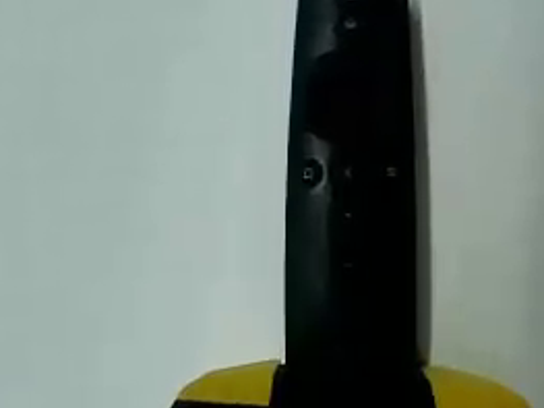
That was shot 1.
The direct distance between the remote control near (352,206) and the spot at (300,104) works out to 34 mm.
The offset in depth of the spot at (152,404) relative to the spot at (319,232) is 37 mm.
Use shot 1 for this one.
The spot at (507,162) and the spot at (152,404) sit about 155 mm from each other.
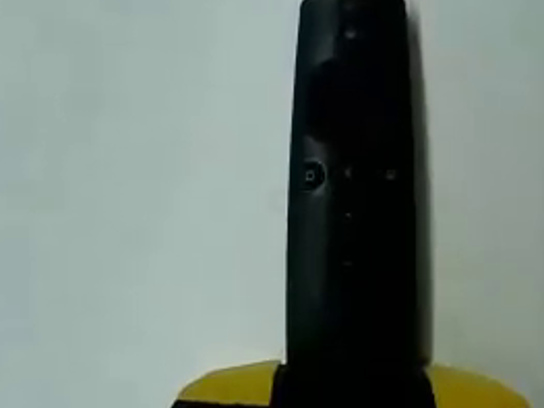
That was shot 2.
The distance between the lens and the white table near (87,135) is 189 mm.
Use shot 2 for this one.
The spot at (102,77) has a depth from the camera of 192 mm.
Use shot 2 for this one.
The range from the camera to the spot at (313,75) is 127 mm.
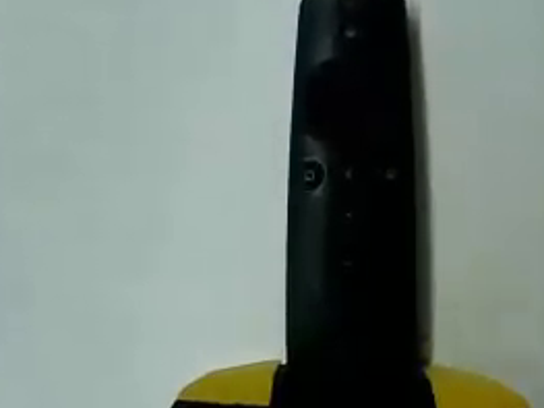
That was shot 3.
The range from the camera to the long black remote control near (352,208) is 118 mm.
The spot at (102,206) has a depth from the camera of 178 mm.
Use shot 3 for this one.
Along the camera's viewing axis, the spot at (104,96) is 188 mm out.
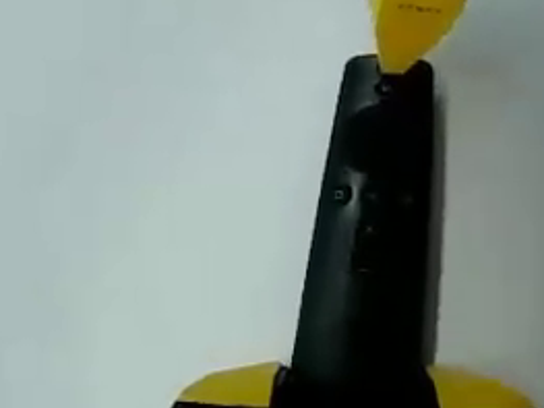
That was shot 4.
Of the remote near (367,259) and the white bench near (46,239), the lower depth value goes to the remote.
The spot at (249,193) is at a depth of 168 mm.
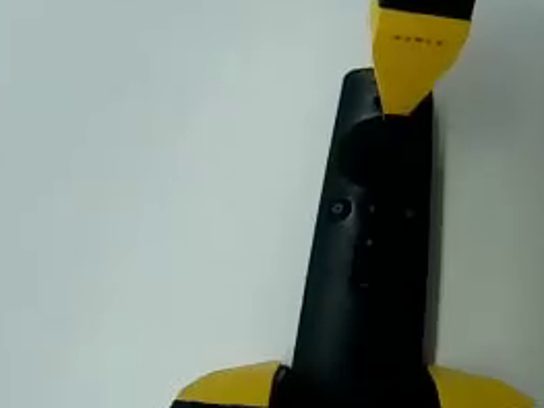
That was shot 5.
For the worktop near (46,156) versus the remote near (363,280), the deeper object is the worktop.
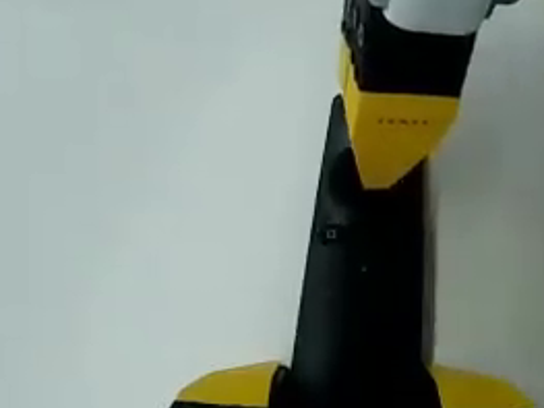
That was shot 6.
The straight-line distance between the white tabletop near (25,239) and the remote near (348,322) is 149 mm.
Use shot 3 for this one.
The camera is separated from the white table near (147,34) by 185 mm.
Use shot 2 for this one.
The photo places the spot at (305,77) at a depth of 129 mm.
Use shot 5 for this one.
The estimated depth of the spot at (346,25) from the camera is 205 mm.
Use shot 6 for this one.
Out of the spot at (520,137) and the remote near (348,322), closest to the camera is the remote near (348,322).
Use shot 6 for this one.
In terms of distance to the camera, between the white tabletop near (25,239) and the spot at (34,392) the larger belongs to the white tabletop near (25,239).
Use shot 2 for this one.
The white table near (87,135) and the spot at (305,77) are 114 mm apart.
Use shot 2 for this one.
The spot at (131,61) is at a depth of 187 mm.
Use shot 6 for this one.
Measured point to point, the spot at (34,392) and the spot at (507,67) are 261 mm apart.
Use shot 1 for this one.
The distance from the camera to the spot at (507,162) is 119 mm.
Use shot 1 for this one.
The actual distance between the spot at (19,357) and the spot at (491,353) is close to 208 mm.
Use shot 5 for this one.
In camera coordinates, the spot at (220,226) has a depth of 162 mm.
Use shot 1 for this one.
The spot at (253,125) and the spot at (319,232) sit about 51 mm from each other.
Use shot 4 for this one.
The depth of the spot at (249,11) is 220 mm.
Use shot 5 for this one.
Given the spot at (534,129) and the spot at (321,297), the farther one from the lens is the spot at (534,129).
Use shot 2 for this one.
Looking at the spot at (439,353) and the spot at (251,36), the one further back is the spot at (251,36).
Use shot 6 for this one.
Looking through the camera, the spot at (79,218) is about 181 mm away.
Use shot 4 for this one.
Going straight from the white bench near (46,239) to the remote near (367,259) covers 140 mm.
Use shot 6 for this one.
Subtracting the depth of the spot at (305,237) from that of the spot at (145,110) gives 51 mm.
